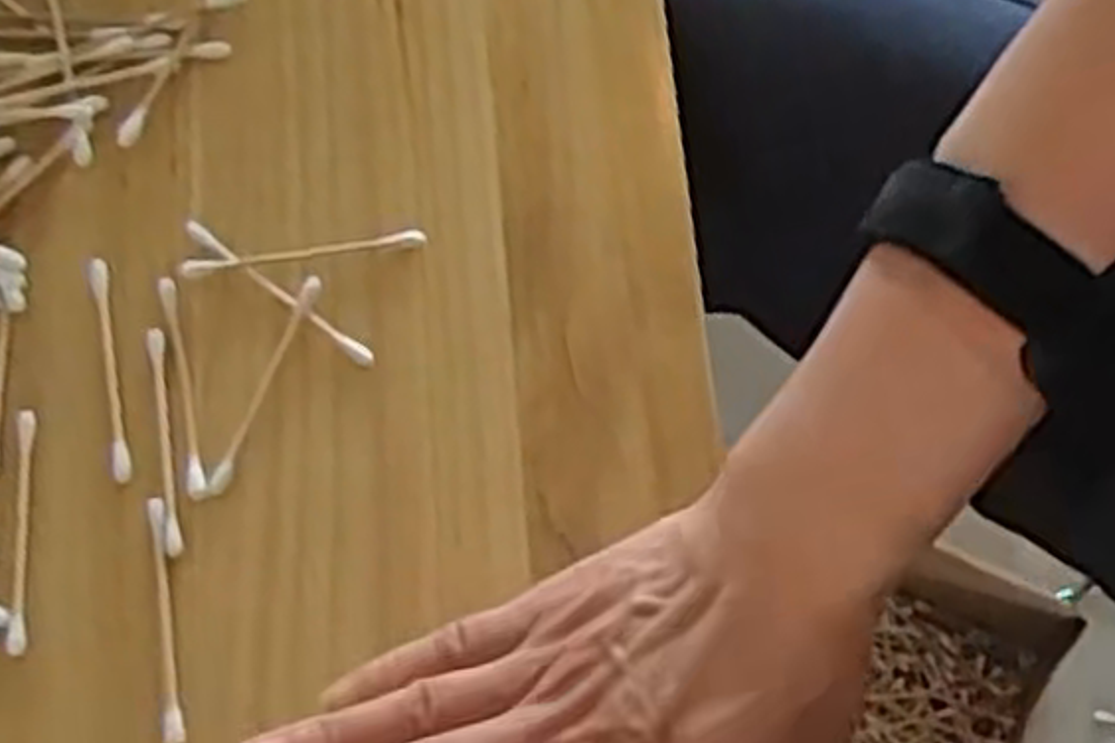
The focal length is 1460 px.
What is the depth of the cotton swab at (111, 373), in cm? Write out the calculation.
Edge pixels: (95, 257), (122, 487)
Physical span ≈ 6.9 cm
Span in the image = √((122 - 95)² + (487 - 257)²) = 232 px
Depth = focal length × physical span / span in the image = 1460 × 6.9 / 232 = 43.4 cm
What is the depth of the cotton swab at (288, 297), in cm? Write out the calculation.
Edge pixels: (186, 227), (372, 249)
Physical span ≈ 5.7 cm
Span in the image = √((372 - 186)² + (249 - 227)²) = 187 px
Depth = focal length × physical span / span in the image = 1460 × 5.7 / 187 = 44.5 cm
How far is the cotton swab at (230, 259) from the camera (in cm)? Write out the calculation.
Edge pixels: (186, 238), (428, 244)
Physical span ≈ 7.5 cm
Span in the image = √((428 - 186)² + (244 - 238)²) = 242 px
Depth = focal length × physical span / span in the image = 1460 × 7.5 / 242 = 45.2 cm
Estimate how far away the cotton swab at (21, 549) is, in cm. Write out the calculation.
Edge pixels: (26, 409), (15, 659)
Physical span ≈ 7.2 cm
Span in the image = √((26 - 15)² + (659 - 409)²) = 250 px
Depth = focal length × physical span / span in the image = 1460 × 7.2 / 250 = 42.0 cm
